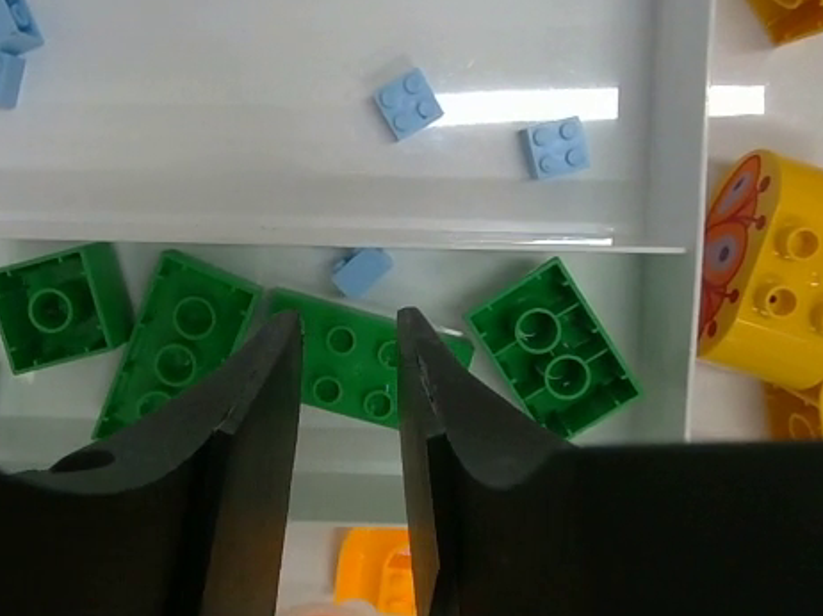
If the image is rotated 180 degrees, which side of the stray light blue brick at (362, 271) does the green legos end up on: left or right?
Right
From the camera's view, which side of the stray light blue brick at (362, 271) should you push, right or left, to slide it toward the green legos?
Right
